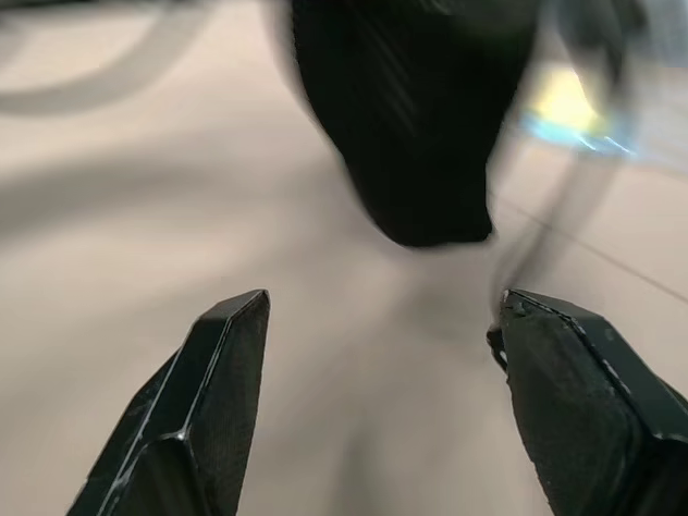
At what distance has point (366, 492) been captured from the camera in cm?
12.9

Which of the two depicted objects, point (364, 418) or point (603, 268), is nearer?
point (364, 418)

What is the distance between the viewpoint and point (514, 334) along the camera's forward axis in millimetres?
93

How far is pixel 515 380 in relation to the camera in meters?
0.09

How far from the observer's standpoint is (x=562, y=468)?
0.230 feet

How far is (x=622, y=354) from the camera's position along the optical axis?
0.216 feet

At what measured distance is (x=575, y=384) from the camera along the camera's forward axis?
0.224 ft

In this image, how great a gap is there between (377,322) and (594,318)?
11.1 cm

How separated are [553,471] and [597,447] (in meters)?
0.01

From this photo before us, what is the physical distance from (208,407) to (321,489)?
0.270ft

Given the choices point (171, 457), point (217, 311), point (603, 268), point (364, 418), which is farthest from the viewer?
point (603, 268)

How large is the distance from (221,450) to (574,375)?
2.25 inches

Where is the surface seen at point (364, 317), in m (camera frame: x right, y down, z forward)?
(0.009, 0.025, 0.182)

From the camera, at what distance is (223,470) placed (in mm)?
66

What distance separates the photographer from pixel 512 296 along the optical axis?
0.10 m

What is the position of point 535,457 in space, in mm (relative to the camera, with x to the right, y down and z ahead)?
(36, 37, 80)

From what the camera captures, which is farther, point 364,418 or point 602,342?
point 364,418

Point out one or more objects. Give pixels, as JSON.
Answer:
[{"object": "pouch", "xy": [414, 127]}]
